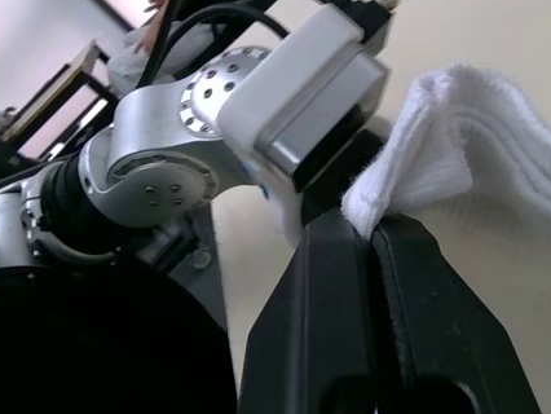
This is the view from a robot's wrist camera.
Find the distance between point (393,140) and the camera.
About 0.088 meters.
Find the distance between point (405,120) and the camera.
About 0.088 meters.
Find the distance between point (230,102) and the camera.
About 0.136 meters.
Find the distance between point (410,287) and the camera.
About 0.066 meters.
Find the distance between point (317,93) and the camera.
About 0.133 meters.
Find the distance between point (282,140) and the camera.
About 0.134 meters.
